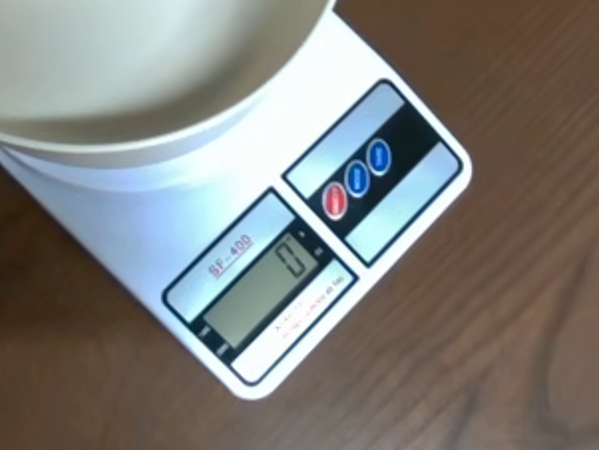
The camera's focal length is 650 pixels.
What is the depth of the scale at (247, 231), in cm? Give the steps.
Actual span ≈ 15.1 cm
Edges: (116, 276), (356, 36)
Span in the image = sqrt((356 - 116)^2 + (276 - 36)^2) = 339 px
Depth = focal length * actual span / span in the image = 650 * 15.1 / 339 = 29.0 cm
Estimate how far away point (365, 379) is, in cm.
29.2
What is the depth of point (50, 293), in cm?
28.2
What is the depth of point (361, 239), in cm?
28.4
